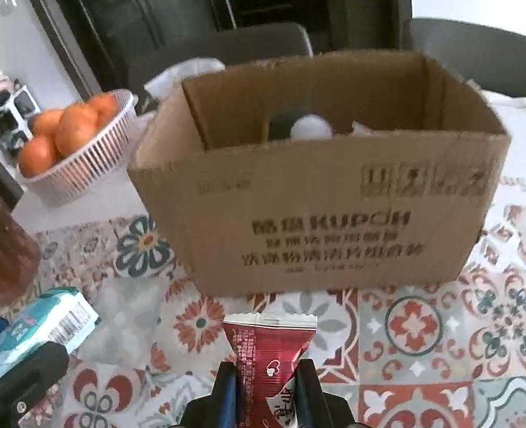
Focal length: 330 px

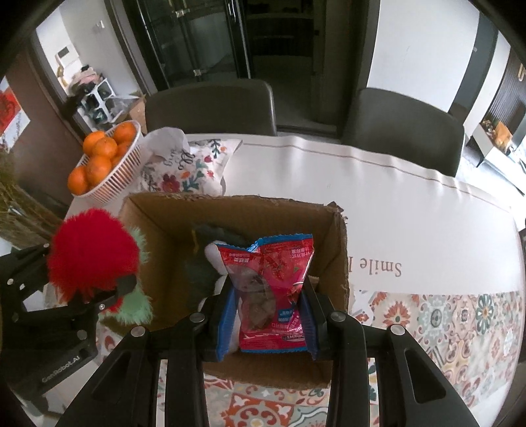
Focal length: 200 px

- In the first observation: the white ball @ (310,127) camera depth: 27.7 cm
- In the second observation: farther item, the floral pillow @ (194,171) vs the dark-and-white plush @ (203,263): the floral pillow
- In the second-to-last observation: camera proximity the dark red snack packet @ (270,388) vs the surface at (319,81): the dark red snack packet @ (270,388)
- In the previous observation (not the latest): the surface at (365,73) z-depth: 27.0 cm
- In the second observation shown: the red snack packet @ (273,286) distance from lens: 10.4 cm
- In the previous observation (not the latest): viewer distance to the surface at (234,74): 28.2 cm
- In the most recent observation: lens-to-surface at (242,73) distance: 104.1 cm
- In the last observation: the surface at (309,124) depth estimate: 140.8 cm
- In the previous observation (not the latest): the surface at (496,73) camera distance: 49.4 cm
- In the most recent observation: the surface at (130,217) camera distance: 20.2 cm
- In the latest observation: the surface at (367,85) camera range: 84.2 cm
